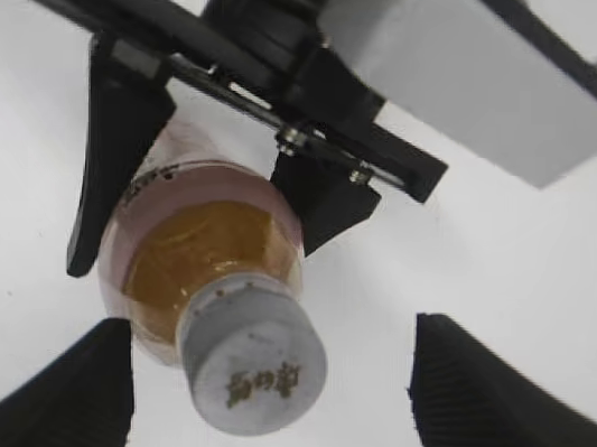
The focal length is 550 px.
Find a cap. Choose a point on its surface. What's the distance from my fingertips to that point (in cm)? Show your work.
Where the fingertips would meet: pixel (277, 360), depth ≈ 12.1 cm
Cap: pixel (251, 350), depth ≈ 10.4 cm
Forward = object depth - fingertip depth = 10.4 - 12.1 = -1.7 cm
Right of the fingertips ≈ -0.5 cm
Down from the fingertips ≈ -0.6 cm
Total distance = √(forward² + right² + down²) = √((-1.7)² + (-0.5)² + (-0.6)²) = 1.9 cm
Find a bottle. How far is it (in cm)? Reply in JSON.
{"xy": [202, 253], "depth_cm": 13.1}
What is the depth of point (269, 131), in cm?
32.5
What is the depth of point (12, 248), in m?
0.300
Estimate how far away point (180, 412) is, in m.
0.353
